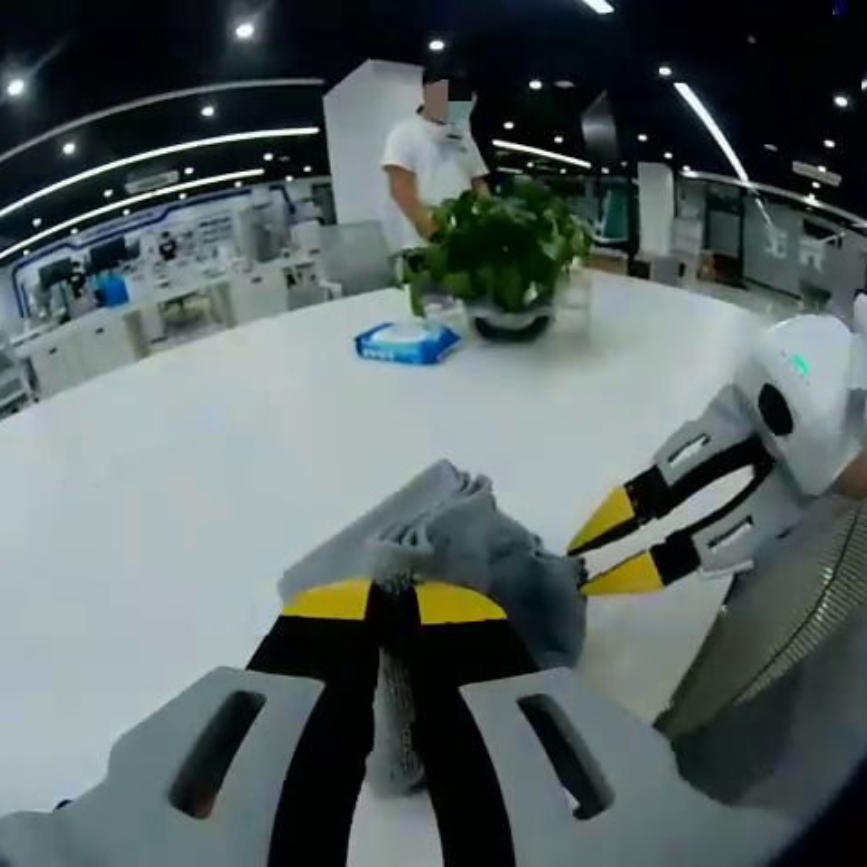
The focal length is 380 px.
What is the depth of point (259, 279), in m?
2.580
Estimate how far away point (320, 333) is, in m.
0.883
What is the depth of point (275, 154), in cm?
489.8
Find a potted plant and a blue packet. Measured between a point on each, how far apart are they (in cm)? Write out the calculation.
Potted plant: at (501, 253), depth ≈ 59.4 cm
Blue packet: at (416, 342), depth ≈ 65.0 cm
Offset in the image plane ≈ 21.0 cm
Depth offset = 65.0 - 59.4 = 5.6 cm
Straight-line distance = √(offset in the image plane² + depth offset²) = √(21.0² + 5.6²) = 21.7 cm
